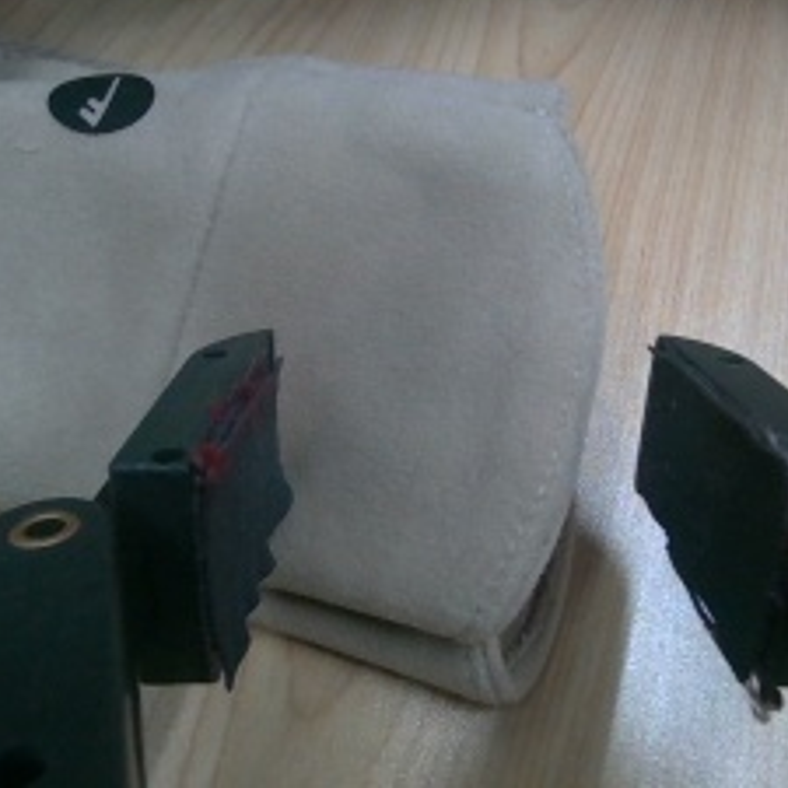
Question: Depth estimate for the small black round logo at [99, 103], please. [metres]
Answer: ~0.101 metres.

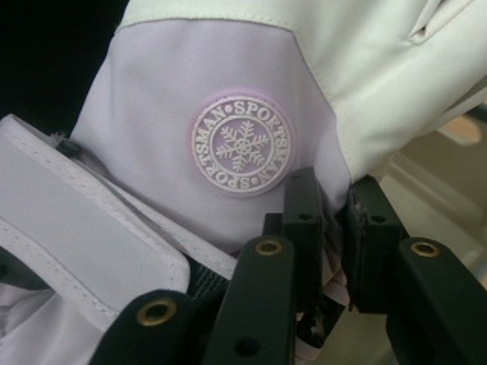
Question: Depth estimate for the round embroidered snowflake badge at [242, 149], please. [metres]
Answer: ~0.094 metres.

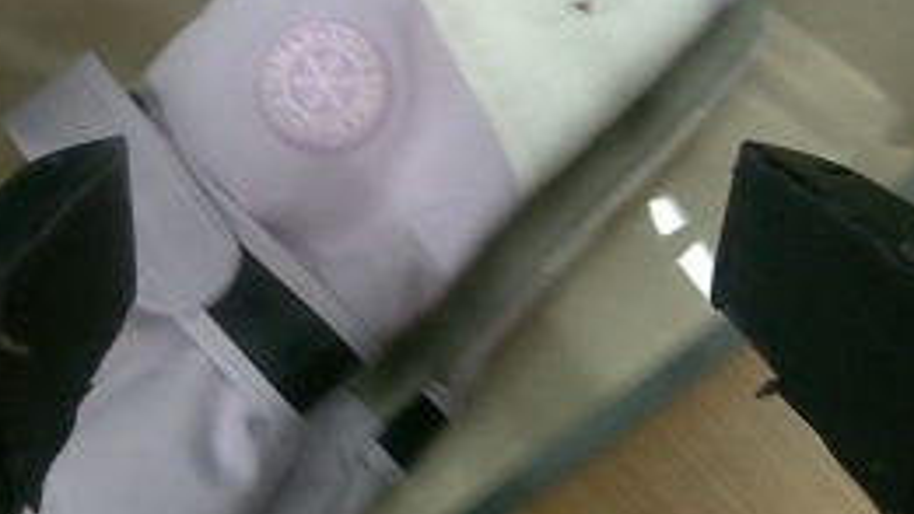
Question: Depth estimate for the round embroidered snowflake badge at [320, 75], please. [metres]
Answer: ~0.171 metres.

